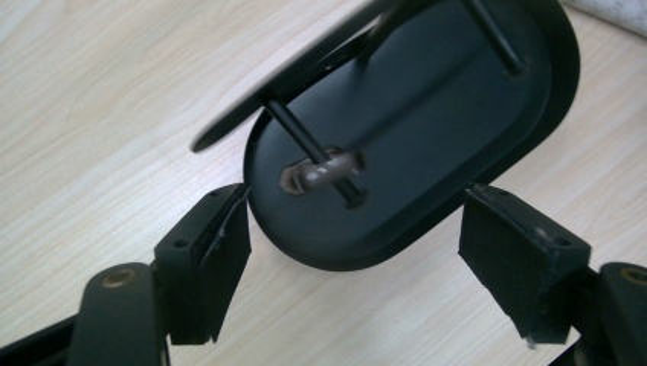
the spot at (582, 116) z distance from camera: 0.298 metres.
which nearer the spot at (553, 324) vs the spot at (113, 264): The spot at (553, 324).
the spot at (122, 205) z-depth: 0.257 metres.
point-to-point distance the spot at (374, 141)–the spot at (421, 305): 0.148 metres.
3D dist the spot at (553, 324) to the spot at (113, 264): 0.292 metres.
